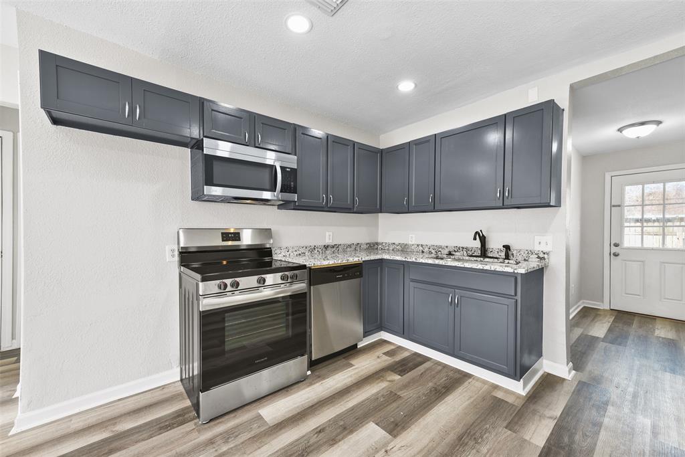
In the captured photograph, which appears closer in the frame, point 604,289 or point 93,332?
point 93,332

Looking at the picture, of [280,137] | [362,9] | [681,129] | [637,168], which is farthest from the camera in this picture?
[637,168]

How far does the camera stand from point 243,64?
2.28 meters

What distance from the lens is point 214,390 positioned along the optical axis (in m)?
1.88

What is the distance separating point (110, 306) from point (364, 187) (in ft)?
8.69

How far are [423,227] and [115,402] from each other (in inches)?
130

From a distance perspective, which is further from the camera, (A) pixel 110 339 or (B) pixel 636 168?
(B) pixel 636 168

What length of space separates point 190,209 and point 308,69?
5.08ft

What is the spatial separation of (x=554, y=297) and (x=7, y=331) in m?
5.09

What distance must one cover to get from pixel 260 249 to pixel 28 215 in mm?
1579

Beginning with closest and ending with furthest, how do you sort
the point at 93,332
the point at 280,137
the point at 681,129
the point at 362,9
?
the point at 362,9 → the point at 93,332 → the point at 280,137 → the point at 681,129

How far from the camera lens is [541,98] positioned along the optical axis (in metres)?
2.50

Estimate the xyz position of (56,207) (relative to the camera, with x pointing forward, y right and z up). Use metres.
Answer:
(1.89, -1.92, 0.14)

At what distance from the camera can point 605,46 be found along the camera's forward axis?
6.70ft

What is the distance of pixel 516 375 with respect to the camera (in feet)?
7.07

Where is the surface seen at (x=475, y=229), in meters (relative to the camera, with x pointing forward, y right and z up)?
(3.02, 1.43, -0.01)

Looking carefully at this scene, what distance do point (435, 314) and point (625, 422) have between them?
1.36m

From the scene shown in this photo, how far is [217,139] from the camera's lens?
227 centimetres

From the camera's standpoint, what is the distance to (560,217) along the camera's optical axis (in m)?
2.41

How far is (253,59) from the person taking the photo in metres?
2.21

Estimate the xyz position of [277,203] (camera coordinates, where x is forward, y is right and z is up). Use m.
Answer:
(2.74, -0.64, 0.25)

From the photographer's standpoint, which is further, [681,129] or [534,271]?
[681,129]

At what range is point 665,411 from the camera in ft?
6.41
